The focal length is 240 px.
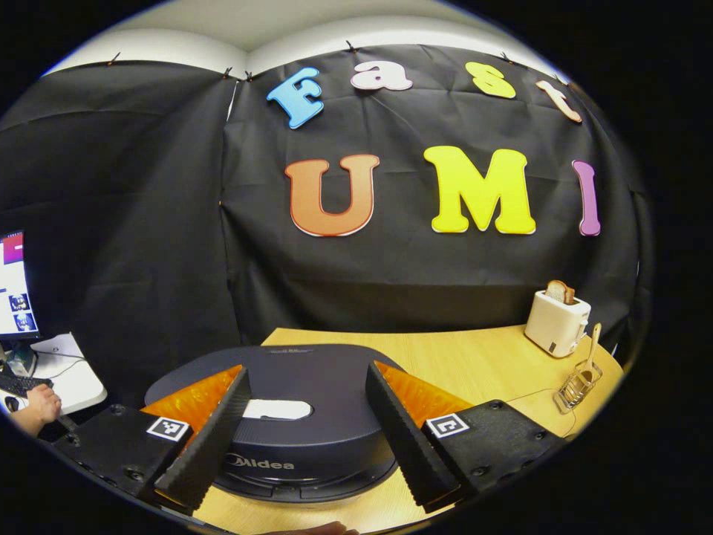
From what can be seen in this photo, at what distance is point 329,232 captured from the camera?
2.260 ft

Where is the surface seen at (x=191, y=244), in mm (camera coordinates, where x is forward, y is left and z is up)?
(659, 559, 95)

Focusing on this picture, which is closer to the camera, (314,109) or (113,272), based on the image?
(113,272)

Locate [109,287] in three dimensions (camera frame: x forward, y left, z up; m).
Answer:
(0.428, 0.763, -0.074)

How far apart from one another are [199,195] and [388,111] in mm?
730

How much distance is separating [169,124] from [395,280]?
40.02 inches

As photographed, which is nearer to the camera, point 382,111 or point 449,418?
point 449,418

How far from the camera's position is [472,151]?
54.7 cm

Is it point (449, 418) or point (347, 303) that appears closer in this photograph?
point (449, 418)

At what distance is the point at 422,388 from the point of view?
0.107m

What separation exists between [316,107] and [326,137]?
0.539 ft

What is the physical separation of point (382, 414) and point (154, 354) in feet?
2.883

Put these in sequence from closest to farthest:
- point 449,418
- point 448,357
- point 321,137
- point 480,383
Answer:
point 449,418, point 480,383, point 448,357, point 321,137

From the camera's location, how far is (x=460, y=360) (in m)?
0.513

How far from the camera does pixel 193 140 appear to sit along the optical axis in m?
0.603

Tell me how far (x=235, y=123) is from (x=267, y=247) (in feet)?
2.079

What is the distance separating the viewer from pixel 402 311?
70.5cm

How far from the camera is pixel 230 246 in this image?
29.59 inches

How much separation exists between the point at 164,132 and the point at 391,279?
0.981 meters

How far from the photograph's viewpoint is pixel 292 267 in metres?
0.716

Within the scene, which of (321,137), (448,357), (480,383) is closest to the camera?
(480,383)

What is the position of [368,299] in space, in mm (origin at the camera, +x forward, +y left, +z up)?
(708, -39, -110)

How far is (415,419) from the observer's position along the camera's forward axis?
0.259 feet
